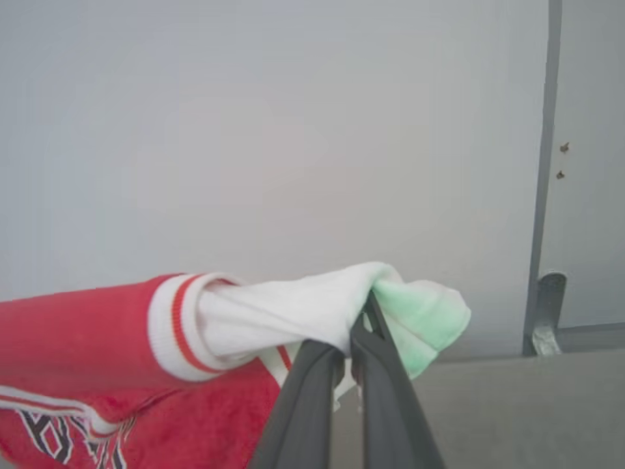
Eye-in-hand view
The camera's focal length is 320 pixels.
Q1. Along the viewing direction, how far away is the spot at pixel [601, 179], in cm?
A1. 36.4 cm.

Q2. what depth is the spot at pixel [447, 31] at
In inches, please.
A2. 10.9 in.

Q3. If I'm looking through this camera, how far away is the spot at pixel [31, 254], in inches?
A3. 21.8 in.

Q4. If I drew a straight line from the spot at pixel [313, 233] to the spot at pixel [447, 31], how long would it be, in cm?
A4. 26.6 cm.

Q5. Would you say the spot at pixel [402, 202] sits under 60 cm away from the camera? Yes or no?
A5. Yes.

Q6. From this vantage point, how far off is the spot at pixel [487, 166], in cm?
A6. 33.5 cm.

